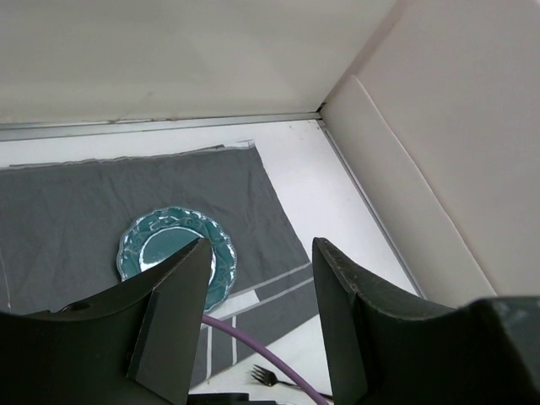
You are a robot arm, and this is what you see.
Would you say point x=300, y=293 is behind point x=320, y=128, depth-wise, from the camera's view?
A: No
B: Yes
A
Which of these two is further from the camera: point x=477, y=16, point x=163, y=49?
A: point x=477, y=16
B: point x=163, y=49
A
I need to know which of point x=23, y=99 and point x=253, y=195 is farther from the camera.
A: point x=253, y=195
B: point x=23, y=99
A
